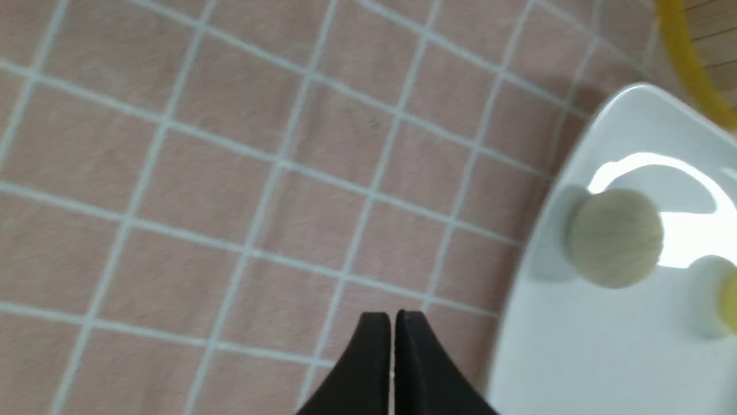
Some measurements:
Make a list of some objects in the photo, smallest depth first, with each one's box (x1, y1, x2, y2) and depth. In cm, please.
1. beige round object: [567, 189, 663, 288], 26.0 cm
2. white tray: [487, 84, 737, 415], 29.6 cm
3. yellow basket: [657, 0, 737, 131], 30.9 cm

